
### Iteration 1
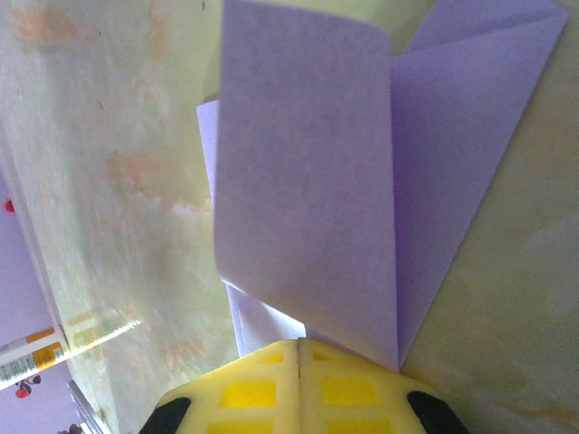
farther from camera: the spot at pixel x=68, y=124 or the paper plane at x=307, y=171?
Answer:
spot at pixel x=68, y=124
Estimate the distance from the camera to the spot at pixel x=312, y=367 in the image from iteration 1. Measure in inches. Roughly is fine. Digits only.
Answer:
3

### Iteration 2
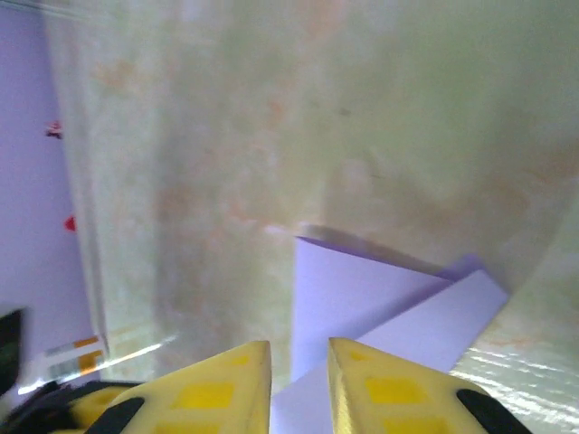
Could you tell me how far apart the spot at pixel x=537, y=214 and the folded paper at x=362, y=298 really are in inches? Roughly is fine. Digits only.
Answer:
3
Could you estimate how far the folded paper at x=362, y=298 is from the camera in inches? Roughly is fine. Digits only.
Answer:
6

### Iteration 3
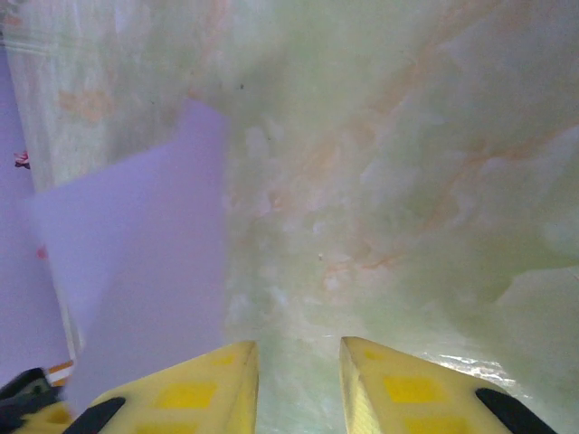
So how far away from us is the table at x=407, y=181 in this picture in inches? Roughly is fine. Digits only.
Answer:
4

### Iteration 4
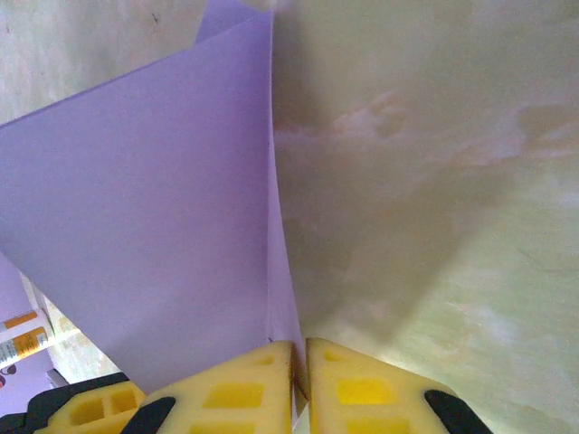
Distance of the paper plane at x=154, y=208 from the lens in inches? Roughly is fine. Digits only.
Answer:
4
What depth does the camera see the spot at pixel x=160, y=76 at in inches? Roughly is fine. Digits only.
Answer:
3
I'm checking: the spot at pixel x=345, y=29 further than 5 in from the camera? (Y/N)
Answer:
N
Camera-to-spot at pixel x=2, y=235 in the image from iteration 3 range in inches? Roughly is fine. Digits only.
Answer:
24
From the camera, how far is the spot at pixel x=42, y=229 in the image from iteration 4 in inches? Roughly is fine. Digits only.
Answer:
3
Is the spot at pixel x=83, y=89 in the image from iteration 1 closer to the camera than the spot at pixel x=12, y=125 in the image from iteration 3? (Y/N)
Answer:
Y
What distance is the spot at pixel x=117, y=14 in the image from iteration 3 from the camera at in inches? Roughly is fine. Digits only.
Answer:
9
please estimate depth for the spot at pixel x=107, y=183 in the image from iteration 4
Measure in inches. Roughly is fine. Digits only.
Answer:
3
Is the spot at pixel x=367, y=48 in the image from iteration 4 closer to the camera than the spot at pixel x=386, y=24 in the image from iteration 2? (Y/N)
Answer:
Y
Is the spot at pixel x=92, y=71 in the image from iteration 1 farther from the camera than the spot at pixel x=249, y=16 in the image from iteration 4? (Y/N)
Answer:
Y
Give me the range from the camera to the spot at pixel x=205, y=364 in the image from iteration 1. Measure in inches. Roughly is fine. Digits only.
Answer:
6
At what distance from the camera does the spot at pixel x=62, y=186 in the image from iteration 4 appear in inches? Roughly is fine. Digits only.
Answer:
3
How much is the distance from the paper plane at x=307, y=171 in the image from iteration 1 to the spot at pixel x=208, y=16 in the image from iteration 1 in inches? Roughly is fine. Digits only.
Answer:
2
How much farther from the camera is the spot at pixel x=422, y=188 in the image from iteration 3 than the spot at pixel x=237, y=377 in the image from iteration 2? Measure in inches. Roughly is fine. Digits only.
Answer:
1
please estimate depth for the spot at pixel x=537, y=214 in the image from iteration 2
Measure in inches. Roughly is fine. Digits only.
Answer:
4
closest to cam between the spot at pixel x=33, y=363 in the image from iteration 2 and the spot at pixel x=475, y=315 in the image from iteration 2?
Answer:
spot at pixel x=475, y=315 in the image from iteration 2
